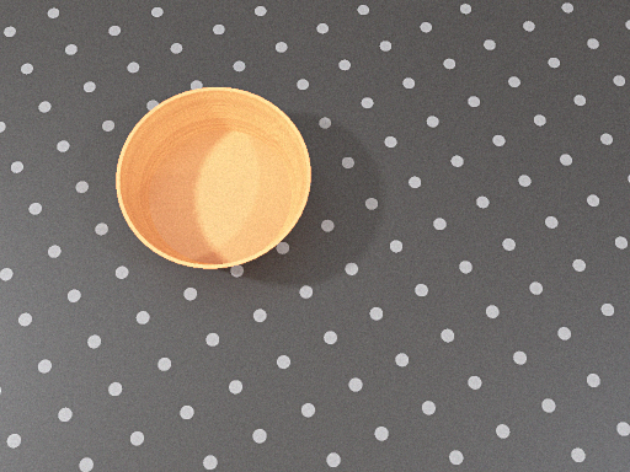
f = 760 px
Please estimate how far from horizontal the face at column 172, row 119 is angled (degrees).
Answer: 75°.
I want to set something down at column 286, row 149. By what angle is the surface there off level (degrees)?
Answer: 74°.
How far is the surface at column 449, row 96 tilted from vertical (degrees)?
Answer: 90°.
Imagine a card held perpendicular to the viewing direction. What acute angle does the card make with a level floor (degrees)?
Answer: 17°.
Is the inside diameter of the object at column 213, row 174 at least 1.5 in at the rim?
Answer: Yep.
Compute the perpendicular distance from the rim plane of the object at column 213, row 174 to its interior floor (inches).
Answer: 1.1 in.
